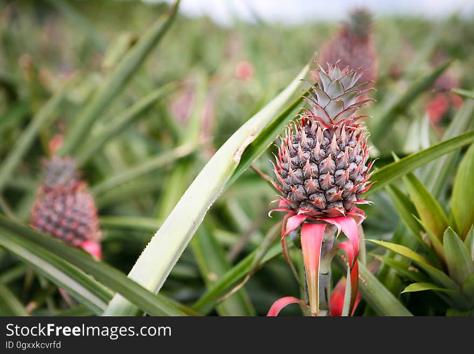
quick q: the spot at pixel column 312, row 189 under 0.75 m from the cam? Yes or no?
yes
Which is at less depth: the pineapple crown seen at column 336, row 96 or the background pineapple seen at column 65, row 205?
the pineapple crown
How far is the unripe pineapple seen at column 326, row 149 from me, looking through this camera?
around 59.5 cm
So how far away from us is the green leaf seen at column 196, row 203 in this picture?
around 59.8 cm
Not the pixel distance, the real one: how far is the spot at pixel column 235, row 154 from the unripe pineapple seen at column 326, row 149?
around 10.9 cm
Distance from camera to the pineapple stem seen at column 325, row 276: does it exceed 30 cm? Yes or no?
yes
